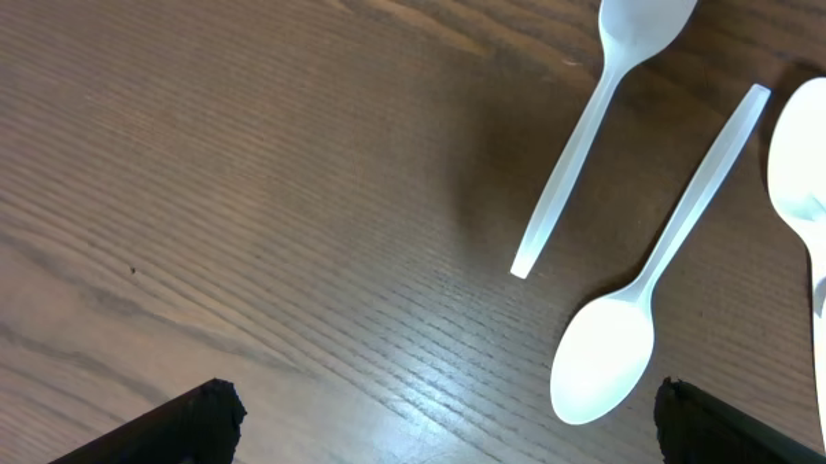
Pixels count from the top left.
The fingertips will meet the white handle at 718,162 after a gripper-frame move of 12.2 cm to the right, 2.0 cm up and 12.1 cm forward.
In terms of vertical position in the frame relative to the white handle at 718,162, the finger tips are further down.
